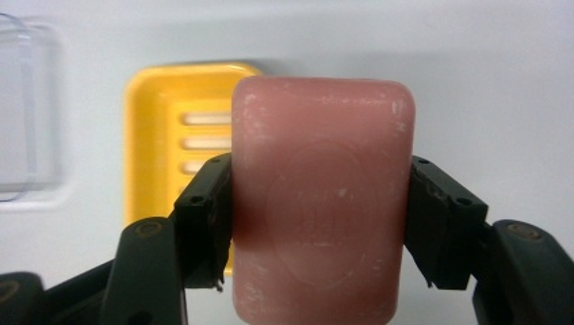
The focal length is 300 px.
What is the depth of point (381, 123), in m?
0.071
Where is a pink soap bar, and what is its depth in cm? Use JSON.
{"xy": [321, 138], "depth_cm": 7.0}
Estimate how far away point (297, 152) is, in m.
0.070
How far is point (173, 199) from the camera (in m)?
0.208
